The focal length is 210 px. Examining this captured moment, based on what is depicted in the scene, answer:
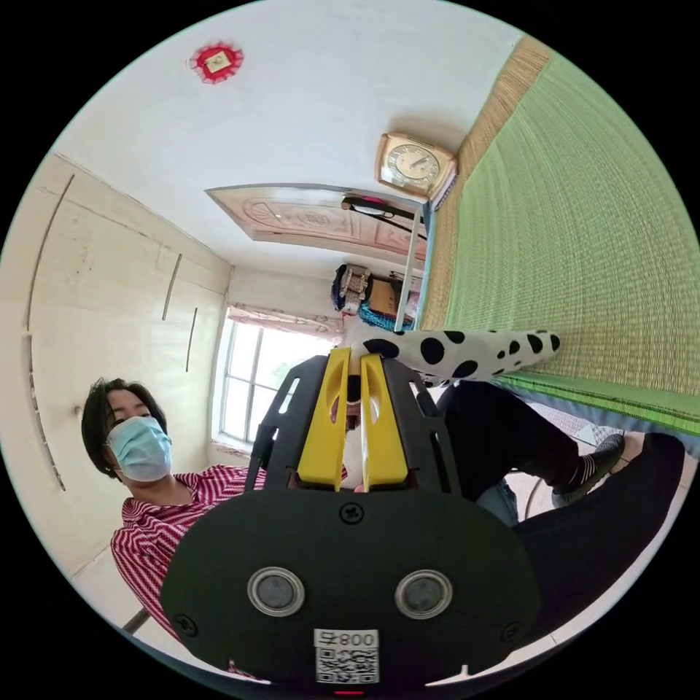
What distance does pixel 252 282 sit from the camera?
3.266 m

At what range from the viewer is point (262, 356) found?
3.610m

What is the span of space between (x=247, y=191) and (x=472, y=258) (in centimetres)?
176.6

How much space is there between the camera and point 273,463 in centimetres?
6.1

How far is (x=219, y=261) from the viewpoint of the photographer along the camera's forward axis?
9.237 ft

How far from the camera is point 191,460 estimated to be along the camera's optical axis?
10.042 ft

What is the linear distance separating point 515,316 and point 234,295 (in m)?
4.007

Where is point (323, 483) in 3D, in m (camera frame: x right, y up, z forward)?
(-0.010, -0.041, 0.059)

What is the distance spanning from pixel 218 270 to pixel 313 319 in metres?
1.895

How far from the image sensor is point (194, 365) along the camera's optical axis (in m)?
2.951

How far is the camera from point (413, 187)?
3.087 ft

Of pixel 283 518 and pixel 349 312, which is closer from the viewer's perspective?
pixel 283 518

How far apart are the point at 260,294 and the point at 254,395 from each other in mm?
1920

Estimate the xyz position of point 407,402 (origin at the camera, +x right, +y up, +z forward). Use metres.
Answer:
(0.022, -0.020, 0.084)

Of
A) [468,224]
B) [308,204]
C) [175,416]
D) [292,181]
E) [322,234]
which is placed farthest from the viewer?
[175,416]

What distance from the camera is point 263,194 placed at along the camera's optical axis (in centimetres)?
129.3

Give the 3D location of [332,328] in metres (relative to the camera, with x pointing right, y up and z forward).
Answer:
(-0.340, 0.433, 3.232)

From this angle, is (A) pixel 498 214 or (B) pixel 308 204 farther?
(B) pixel 308 204

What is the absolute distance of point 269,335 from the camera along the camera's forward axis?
139.44 inches

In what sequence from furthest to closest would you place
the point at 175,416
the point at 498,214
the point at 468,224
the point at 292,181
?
1. the point at 175,416
2. the point at 292,181
3. the point at 468,224
4. the point at 498,214

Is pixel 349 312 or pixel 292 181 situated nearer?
pixel 292 181

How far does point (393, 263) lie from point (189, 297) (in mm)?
2937

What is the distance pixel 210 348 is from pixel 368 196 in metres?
3.651
